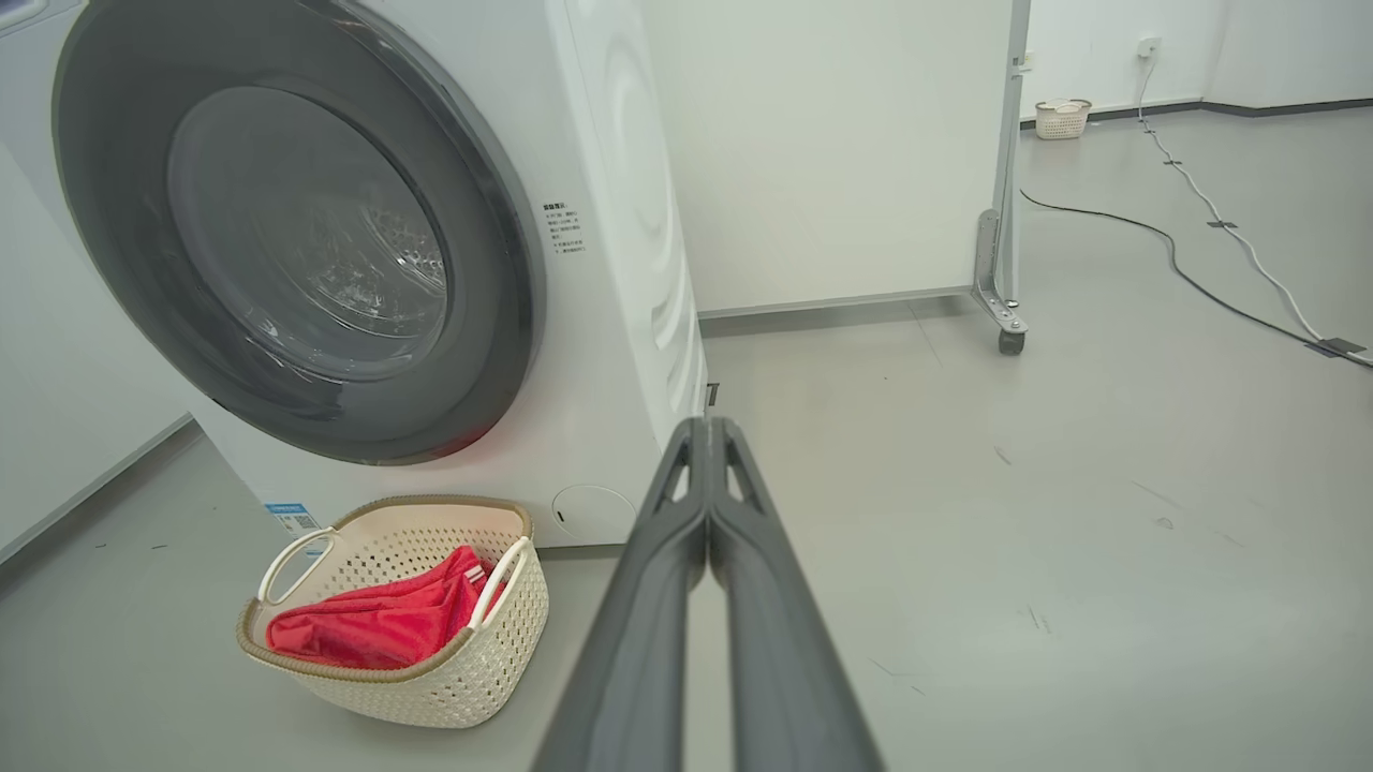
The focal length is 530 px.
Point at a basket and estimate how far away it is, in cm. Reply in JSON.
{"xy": [393, 539], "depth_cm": 71.2}
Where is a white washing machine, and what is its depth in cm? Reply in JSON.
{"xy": [355, 180], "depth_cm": 49.7}
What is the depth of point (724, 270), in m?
1.130
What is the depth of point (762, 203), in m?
1.038
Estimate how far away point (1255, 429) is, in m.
0.707
